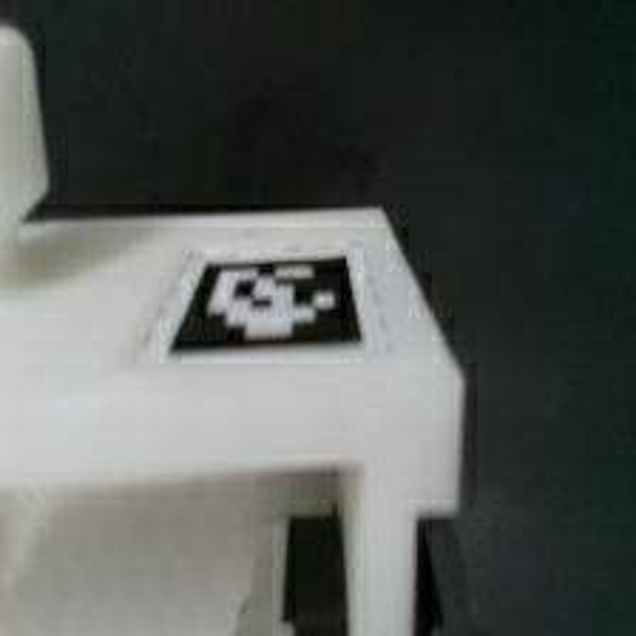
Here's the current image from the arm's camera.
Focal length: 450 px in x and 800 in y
- Looking at this photo, what's the depth of the spot at (580, 424), in centimetres? No need to be exact.
- ~14 centimeters.
- Please determine whether the spot at (498, 523) is closer to the camera than the spot at (359, 106). Reply YES or NO.
- NO.
- Is the spot at (49, 217) less than 20 centimeters out from the lens? Reply YES or NO.
- YES.
- From the camera, how far is the spot at (549, 149), in centimetres? No need to be exact.
- ~13 centimeters.
- How far back from the lens is the spot at (438, 44), in centimetres? No need to be exact.
- ~12 centimeters.
- camera to the spot at (580, 268) distance pls
(Unit: centimetres) No need to be exact.
- ~14 centimeters.
